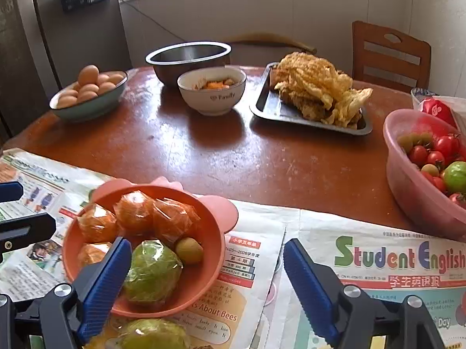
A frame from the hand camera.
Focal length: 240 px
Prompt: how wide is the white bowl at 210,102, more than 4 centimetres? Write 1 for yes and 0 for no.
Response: 1

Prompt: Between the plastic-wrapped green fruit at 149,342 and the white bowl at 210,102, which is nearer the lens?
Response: the plastic-wrapped green fruit

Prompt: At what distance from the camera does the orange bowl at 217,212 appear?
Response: 21.9 centimetres

